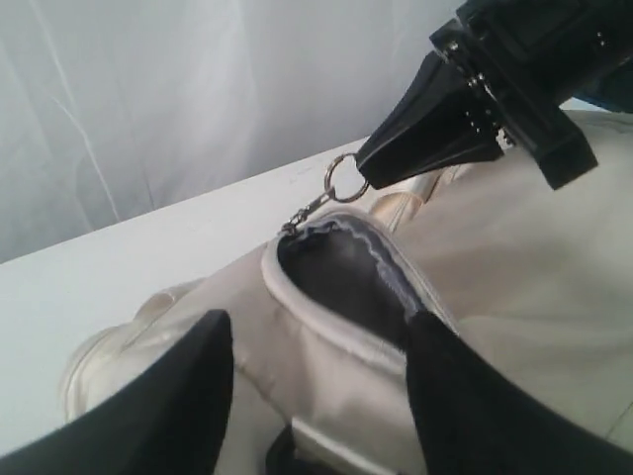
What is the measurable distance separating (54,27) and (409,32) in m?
0.49

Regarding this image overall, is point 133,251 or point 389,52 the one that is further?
point 389,52

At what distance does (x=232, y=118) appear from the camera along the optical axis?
2.332ft

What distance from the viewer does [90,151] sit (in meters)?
0.64

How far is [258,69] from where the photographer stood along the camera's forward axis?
2.223 ft

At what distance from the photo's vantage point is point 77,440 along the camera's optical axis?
0.07 meters

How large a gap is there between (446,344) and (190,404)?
0.05 metres

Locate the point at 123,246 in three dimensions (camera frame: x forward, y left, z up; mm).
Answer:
(579, 227, -37)

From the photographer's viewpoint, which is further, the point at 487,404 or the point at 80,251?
the point at 80,251

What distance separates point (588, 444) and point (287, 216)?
21.58 inches

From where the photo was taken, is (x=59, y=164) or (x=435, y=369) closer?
(x=435, y=369)

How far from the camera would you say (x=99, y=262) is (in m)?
0.56

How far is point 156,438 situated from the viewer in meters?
0.07

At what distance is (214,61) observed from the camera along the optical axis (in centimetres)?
64.6

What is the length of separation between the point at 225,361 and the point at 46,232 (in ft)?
2.09

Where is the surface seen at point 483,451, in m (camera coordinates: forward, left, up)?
(0.072, -0.025, -0.035)

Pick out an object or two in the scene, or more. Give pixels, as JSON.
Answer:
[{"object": "small round metal zipper-pull ring", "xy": [345, 178]}]

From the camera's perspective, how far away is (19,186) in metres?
0.60
